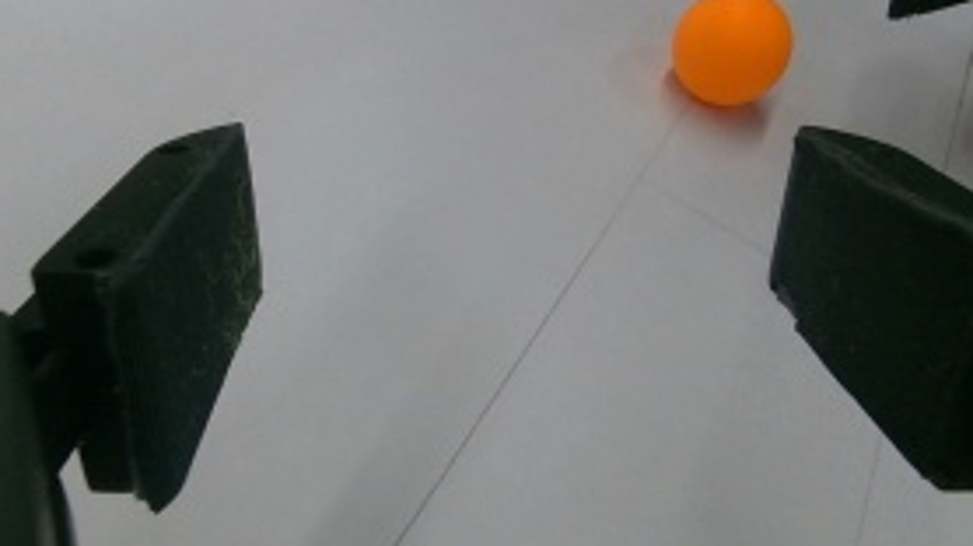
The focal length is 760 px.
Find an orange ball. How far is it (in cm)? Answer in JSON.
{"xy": [733, 33], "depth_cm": 25.1}
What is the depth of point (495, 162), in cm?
23.7
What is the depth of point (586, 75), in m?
0.28
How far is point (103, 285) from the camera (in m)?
0.07
